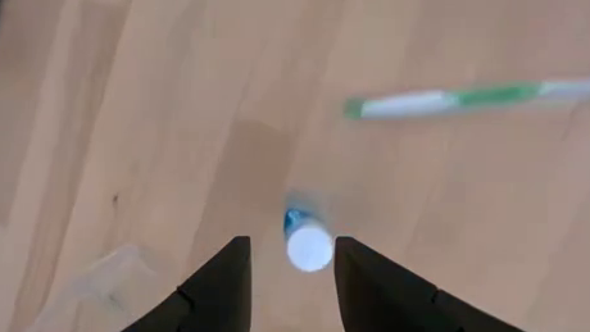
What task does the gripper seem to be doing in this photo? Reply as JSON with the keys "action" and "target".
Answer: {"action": "reaching to grasp", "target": "small blue object with a round white top"}
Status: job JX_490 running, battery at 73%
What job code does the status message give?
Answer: The job code is JX_490.
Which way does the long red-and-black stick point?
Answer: The long stick isn't red and black but green and white, and it lies roughly sideways across the upper right.
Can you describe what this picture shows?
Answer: A blurry view down at a pale wooden surface shows two black gripper fingers near a small blue item with a round white top, with a long green and white stick at the upper right and something clear and plastic-looking at the lower left.
How far away does the cap at (308, 245) sit from the point where this was shot? Report lengths in centimeters. Answer in a sentence.
Answer: The photo places the cap at (308, 245) at a depth of 20.3 centimeters.
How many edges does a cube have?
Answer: A cube has 12 edges.
